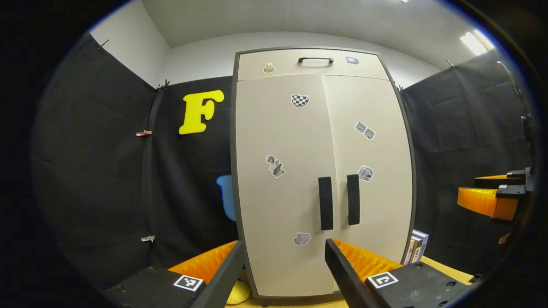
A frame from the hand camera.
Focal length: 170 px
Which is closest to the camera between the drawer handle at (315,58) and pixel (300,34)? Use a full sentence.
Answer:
In the depth comparison of the drawer handle at (315,58) and pixel (300,34), the closer one is the drawer handle at (315,58).
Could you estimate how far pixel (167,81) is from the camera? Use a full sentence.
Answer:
Measured from the camera, pixel (167,81) is 107.6 centimetres away.
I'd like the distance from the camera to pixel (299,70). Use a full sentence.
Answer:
Pixel (299,70) is at a depth of 49.5 centimetres.
